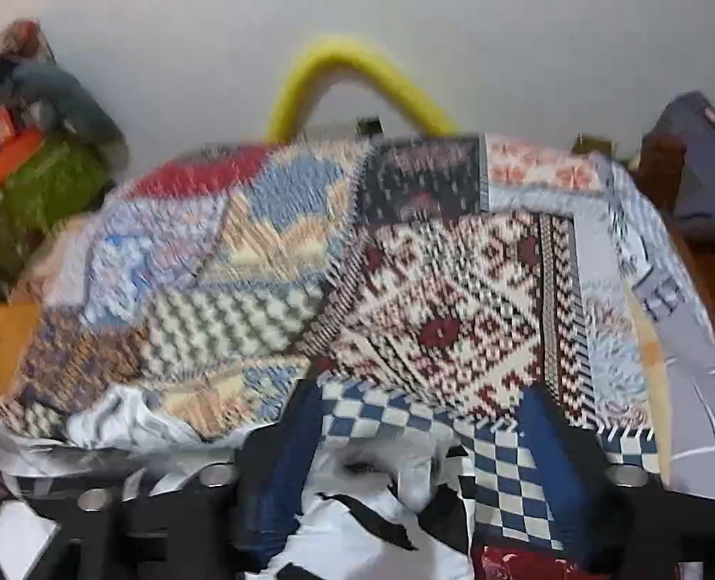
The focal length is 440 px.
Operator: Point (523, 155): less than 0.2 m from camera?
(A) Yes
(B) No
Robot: B
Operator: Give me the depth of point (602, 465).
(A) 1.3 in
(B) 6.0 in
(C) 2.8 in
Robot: C
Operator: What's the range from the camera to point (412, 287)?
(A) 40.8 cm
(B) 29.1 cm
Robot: A
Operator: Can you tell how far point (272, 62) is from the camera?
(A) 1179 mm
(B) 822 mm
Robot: A
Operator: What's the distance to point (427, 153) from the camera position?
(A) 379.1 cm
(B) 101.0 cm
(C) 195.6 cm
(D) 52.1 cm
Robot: D
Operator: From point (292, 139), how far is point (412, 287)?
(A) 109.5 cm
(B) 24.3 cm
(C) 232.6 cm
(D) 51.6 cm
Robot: A
